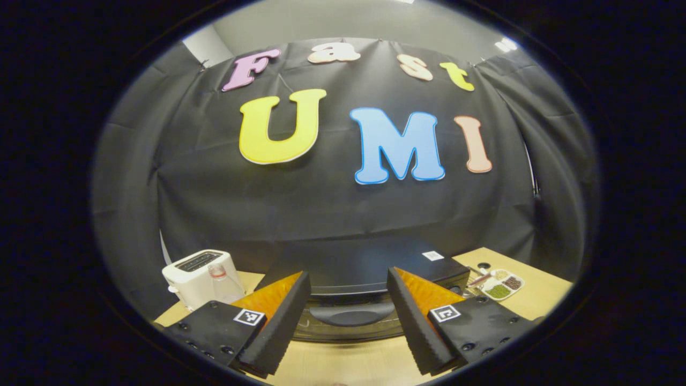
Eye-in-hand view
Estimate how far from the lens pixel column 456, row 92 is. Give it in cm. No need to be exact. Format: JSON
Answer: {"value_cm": 59}
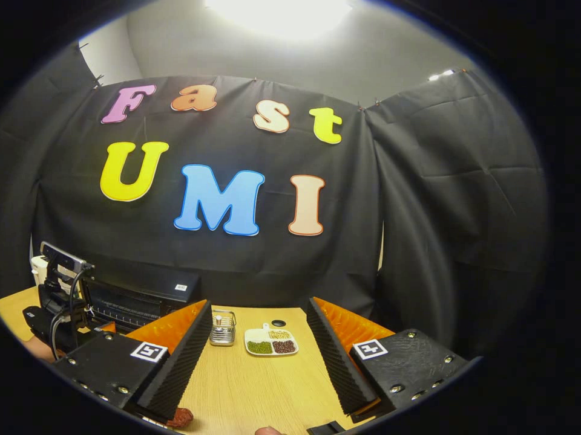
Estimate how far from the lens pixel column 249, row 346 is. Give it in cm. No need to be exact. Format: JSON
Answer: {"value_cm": 43}
